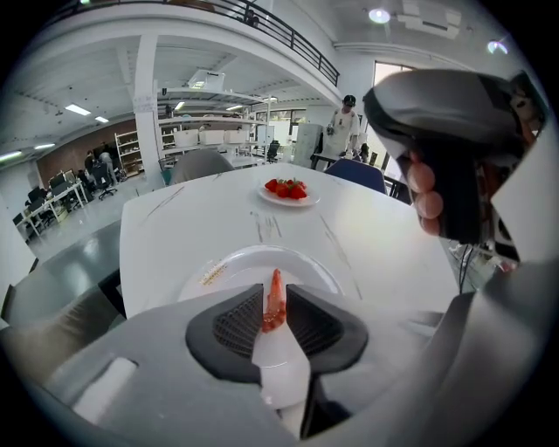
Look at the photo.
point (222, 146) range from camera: 74.7in
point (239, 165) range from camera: 92.8in
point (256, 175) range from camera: 17.6in
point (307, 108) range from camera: 167.9in
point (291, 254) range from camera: 6.3in
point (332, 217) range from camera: 10.0in
